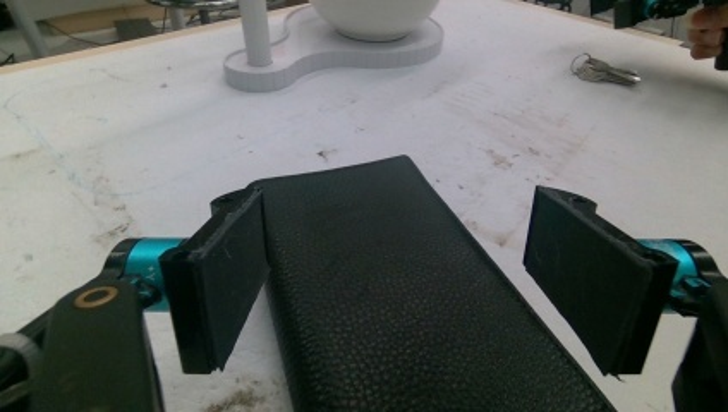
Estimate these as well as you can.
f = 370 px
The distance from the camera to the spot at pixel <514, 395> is 11 centimetres.
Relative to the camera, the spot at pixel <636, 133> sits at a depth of 29 centimetres.
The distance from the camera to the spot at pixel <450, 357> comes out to 12 centimetres.
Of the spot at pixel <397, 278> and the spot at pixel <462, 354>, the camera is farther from the spot at pixel <397, 278>.
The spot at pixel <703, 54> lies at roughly 36 centimetres from the camera.
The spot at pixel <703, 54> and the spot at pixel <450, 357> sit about 43 centimetres from each other.
